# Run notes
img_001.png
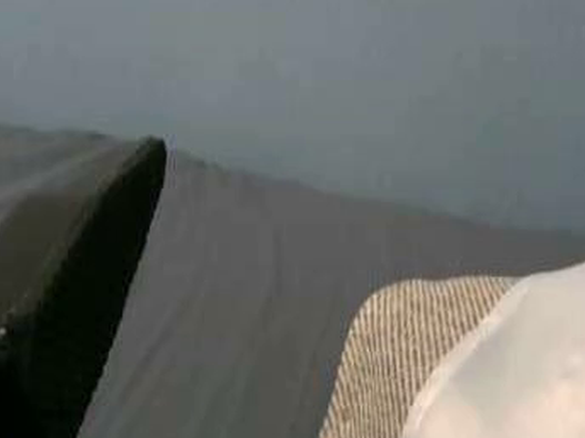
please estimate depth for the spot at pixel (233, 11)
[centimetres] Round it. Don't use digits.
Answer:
Seventy-five centimetres.
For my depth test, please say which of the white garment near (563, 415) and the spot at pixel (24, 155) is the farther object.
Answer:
The spot at pixel (24, 155).
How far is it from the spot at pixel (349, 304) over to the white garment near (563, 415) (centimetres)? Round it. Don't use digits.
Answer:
Twenty-five centimetres.
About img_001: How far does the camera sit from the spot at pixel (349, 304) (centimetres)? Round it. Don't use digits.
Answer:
Fifty-four centimetres.
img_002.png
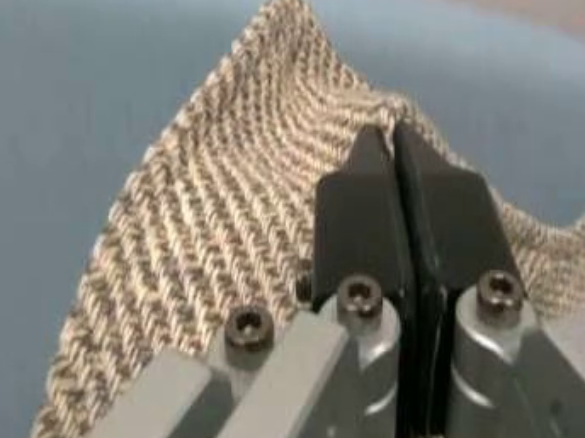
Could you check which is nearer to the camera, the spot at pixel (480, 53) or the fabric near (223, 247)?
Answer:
The fabric near (223, 247).
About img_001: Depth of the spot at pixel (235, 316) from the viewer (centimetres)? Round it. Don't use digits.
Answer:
Fifty-three centimetres.
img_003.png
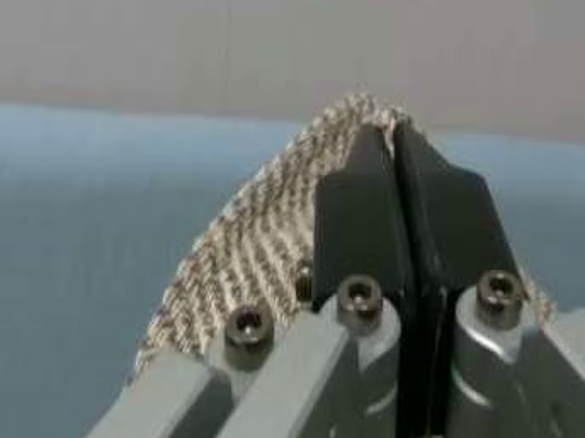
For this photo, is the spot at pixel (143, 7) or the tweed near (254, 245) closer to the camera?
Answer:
The tweed near (254, 245).
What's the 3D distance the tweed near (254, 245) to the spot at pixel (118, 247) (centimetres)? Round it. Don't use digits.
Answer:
Forty centimetres.
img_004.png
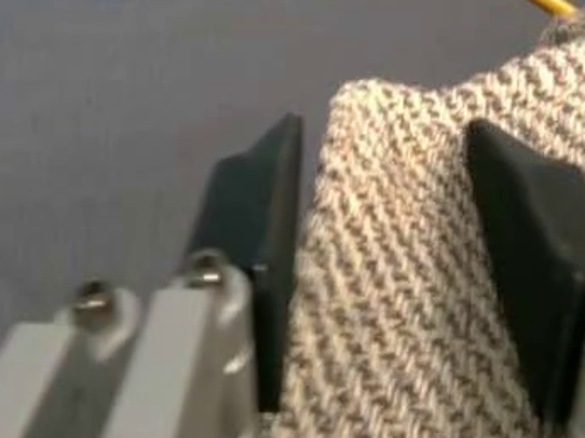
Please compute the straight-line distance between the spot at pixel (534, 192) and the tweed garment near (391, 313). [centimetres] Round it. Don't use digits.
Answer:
Four centimetres.
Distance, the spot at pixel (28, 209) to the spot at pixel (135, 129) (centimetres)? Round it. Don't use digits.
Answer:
Five centimetres.
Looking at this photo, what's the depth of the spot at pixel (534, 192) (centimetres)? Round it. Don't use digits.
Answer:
Eleven centimetres.
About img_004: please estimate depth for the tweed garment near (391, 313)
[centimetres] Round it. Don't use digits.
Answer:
Thirteen centimetres.
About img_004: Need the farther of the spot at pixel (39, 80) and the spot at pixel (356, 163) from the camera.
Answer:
The spot at pixel (39, 80).
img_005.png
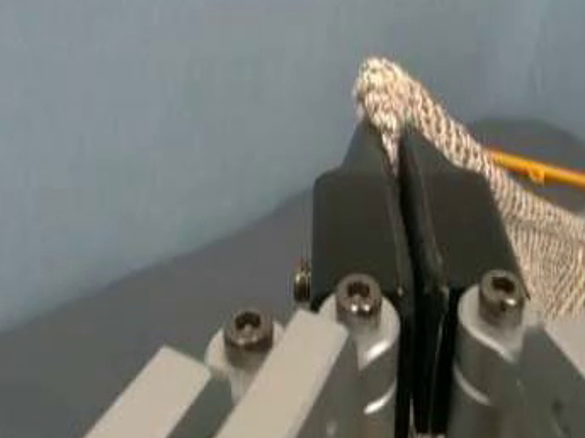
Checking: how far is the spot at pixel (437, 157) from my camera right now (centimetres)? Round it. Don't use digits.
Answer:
Thirteen centimetres.
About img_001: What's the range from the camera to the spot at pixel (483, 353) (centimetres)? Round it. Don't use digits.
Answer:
Thirty-six centimetres.
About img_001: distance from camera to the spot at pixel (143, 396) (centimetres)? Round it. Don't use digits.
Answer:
Forty-six centimetres.
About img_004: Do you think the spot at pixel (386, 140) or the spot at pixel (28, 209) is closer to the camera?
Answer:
The spot at pixel (386, 140).
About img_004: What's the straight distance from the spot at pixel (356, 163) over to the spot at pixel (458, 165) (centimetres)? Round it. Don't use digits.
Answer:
Three centimetres.
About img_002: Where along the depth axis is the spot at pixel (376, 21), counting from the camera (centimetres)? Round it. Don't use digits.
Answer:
Fifty-one centimetres.
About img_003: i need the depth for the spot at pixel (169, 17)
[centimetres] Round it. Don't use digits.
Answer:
Sixty-two centimetres.
